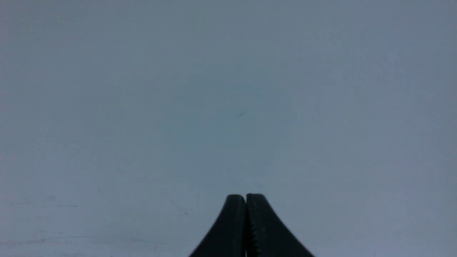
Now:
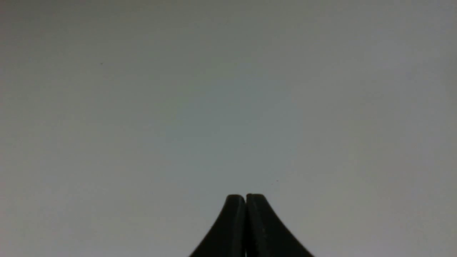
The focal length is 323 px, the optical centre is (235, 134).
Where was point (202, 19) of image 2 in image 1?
out of view
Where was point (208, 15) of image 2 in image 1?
out of view
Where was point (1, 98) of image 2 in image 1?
out of view
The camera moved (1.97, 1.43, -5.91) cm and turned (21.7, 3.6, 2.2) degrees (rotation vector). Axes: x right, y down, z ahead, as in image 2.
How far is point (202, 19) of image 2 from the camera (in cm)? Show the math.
In image 1: out of view, so can't triangulate
Depth by eye ≈ 38.7 cm
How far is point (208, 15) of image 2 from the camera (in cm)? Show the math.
In image 1: out of view, so can't triangulate
Depth by eye ≈ 38.9 cm
